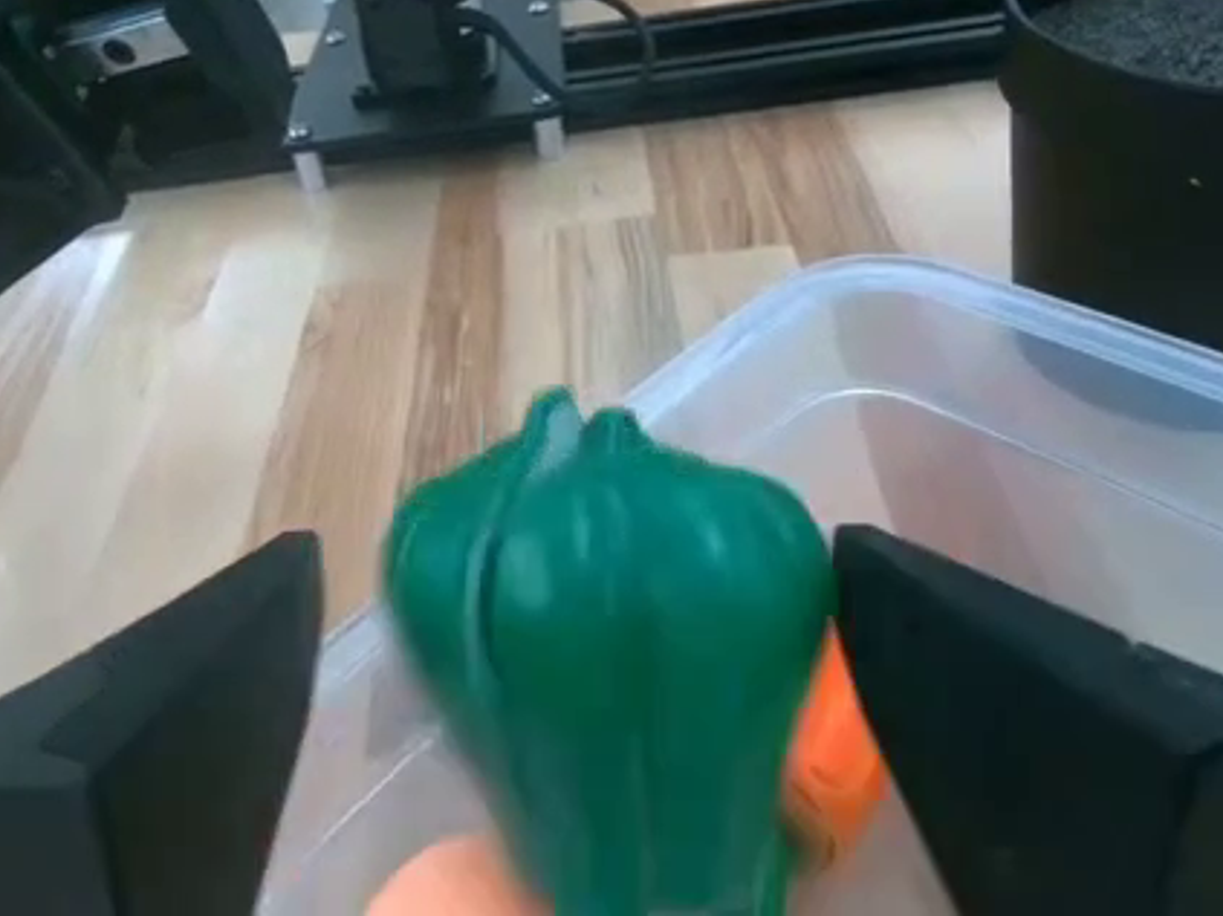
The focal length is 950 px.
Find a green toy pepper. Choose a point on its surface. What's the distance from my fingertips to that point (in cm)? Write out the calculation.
Where the fingertips would meet: pixel (579, 561), depth ≈ 10.9 cm
Green toy pepper: pixel (611, 573), depth ≈ 8.9 cm
Ahead = object depth - fingertip depth = 8.9 - 10.9 = -2.0 cm
Right of the fingertips ≈ 0.1 cm
Down from the fingertips ≈ -0.2 cm
Straight-line distance = √(ahead² + right² + down²) = √((-2.0)² + 0.1² + (-0.2)²) = 2.0 cm
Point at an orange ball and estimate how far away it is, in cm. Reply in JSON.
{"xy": [458, 874], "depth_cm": 11.9}
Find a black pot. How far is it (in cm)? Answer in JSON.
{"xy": [1209, 197], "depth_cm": 19.3}
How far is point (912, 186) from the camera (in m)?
0.34
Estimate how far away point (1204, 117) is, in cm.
18.3
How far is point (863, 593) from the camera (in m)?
0.10
